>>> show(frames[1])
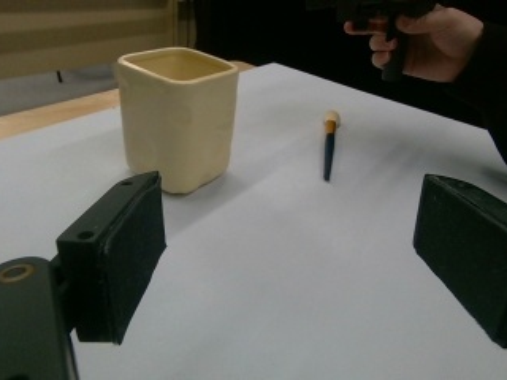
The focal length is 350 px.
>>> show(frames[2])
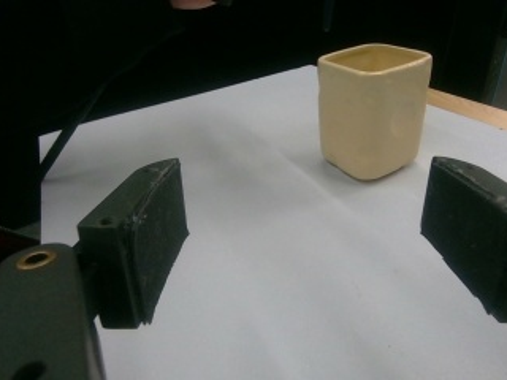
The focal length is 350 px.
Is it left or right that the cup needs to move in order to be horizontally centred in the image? left
